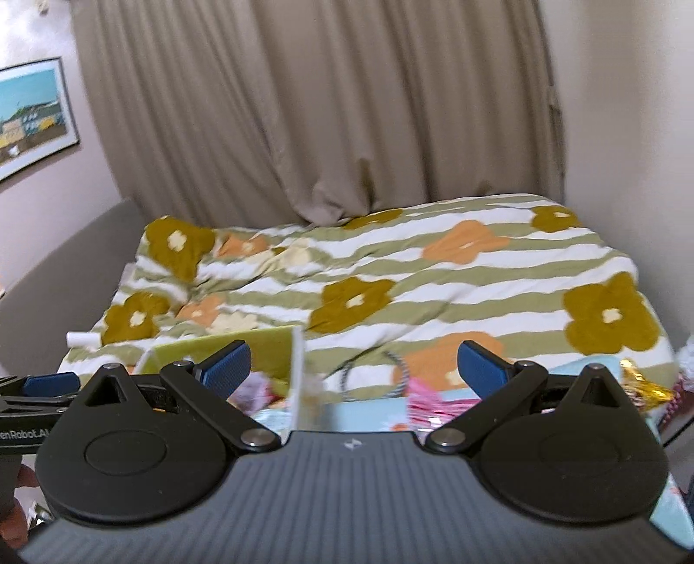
Q1. What's the range from the camera to the surface at 86,304 (m)?
A1. 0.975 metres

Q2. At which pixel can you see the box, and how far away, in m? Answer n/a if you can't see it.
A2. 265,343, 0.396 metres

Q3. Distance of the surface at 195,87 from the lens (m)?
A3. 1.131 metres

